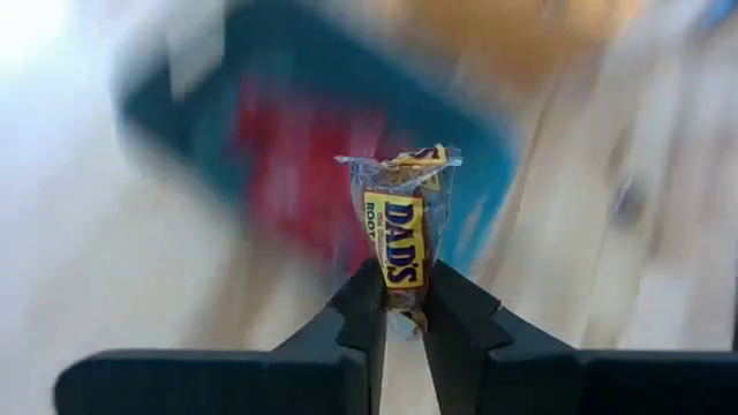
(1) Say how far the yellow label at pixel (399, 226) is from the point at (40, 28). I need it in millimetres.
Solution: It comes to 349 mm.
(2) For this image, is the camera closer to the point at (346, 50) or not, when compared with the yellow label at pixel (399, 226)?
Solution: No
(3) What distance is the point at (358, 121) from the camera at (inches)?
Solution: Roughly 11.9 in.
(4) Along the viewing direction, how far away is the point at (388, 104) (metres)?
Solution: The point at (388, 104) sits about 0.314 m away.
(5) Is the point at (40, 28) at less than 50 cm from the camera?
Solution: Yes
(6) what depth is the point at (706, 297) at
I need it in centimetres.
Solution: The camera is 32.6 cm from the point at (706, 297).
